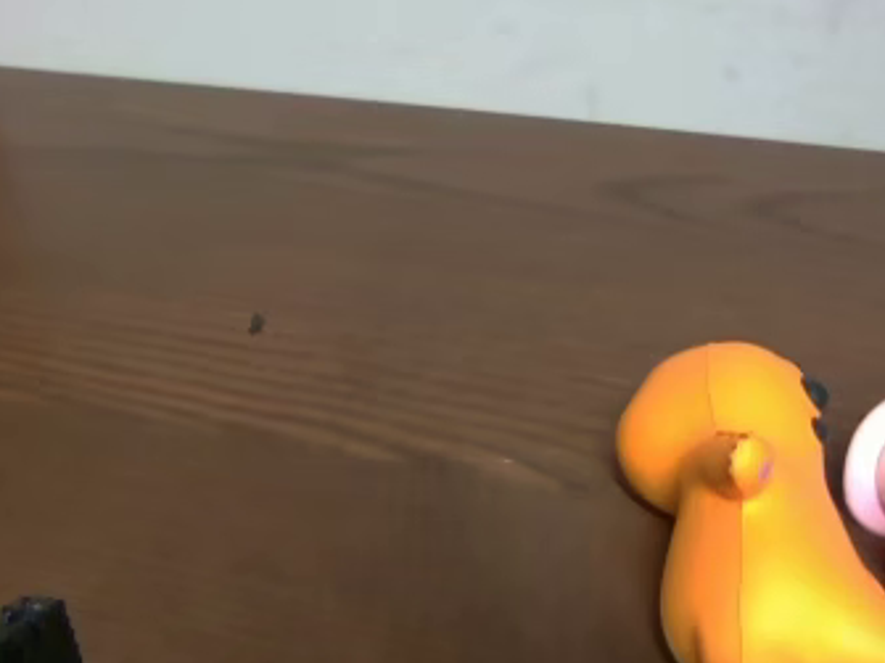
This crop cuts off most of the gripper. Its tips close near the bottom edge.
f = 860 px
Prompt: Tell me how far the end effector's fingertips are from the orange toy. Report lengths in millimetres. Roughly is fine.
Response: 157

